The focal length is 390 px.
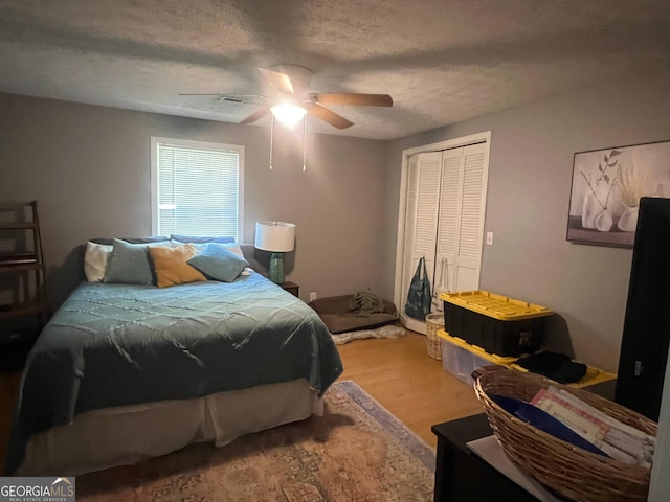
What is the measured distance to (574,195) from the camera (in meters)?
2.74

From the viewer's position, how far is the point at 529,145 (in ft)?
10.1

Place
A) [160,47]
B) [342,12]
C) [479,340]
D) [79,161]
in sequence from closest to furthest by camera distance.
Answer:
[342,12], [160,47], [479,340], [79,161]

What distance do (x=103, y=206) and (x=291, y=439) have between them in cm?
280

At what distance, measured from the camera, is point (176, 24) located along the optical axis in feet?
6.29

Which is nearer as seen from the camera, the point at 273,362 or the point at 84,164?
the point at 273,362

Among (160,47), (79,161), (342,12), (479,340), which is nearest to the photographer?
(342,12)

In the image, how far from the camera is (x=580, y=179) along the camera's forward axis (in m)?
2.70

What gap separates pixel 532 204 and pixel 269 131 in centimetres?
272

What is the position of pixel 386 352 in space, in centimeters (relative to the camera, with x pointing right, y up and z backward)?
(50, -98, -376)

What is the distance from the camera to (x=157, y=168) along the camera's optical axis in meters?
3.84

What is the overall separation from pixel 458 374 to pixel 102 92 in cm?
369

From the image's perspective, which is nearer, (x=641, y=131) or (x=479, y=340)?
(x=641, y=131)

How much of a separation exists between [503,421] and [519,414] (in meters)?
0.07

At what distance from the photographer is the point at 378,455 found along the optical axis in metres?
2.19

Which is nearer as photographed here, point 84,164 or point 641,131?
point 641,131

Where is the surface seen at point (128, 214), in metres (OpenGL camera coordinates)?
(-1.99, 0.35, -3.76)

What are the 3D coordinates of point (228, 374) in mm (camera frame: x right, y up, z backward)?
(-589, -687, -2164)

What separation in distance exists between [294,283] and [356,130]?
5.97 feet

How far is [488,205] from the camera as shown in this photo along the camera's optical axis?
346 cm

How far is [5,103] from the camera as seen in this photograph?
3248 millimetres

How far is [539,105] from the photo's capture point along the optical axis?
297 centimetres

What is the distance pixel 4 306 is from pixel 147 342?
196 cm
